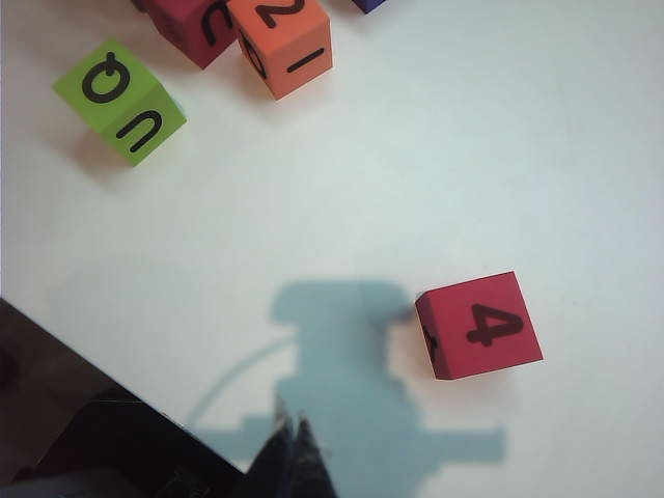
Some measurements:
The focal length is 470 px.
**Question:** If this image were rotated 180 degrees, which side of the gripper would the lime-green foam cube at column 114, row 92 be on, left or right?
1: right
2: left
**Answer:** 1

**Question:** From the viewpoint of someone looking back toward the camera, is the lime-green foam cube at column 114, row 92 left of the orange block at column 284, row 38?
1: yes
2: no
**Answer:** 2

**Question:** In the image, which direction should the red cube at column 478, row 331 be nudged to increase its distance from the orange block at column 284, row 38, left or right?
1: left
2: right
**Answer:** 2

